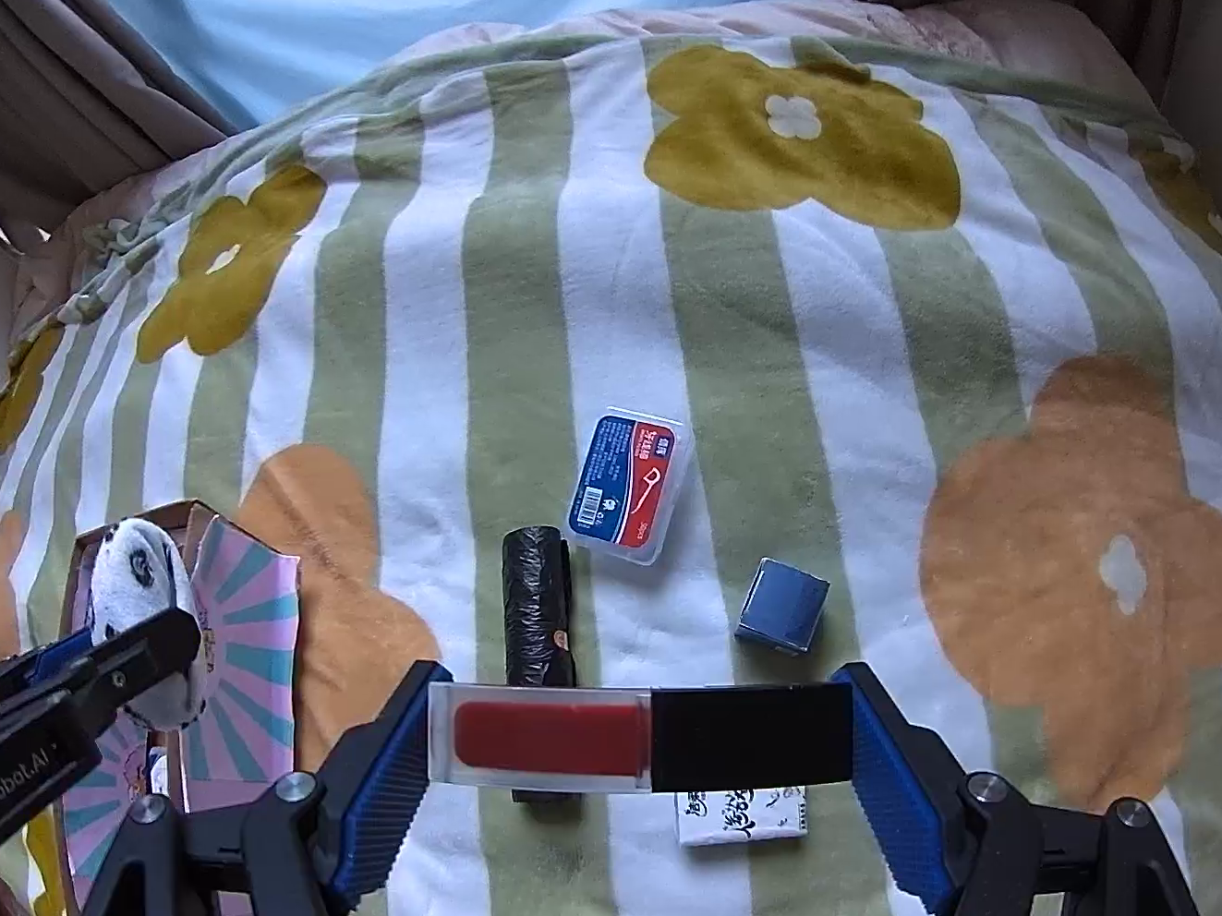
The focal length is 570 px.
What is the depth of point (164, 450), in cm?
36.6
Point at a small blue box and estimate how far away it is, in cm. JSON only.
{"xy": [782, 606], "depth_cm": 26.9}
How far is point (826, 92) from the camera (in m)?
0.348
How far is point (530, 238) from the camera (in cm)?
34.4
